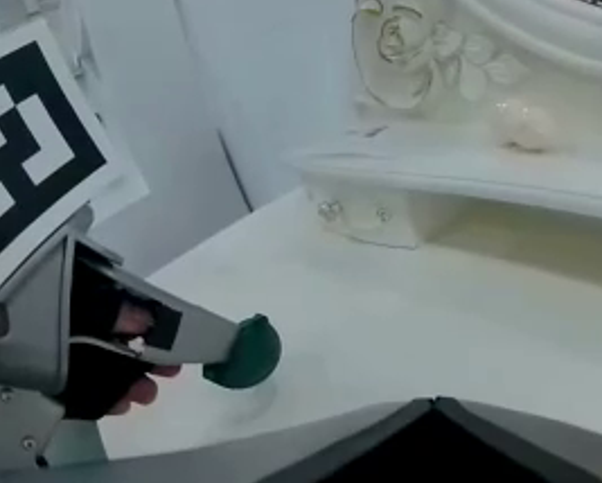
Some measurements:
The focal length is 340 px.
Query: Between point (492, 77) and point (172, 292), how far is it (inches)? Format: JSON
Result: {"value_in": 16.5}
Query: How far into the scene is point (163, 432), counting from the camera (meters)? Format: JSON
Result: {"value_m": 0.251}
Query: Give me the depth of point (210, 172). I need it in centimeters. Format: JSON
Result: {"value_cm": 106.3}
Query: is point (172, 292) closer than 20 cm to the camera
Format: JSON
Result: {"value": false}
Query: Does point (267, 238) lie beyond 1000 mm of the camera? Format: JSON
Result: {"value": false}
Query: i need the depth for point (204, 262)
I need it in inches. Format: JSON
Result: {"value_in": 18.1}
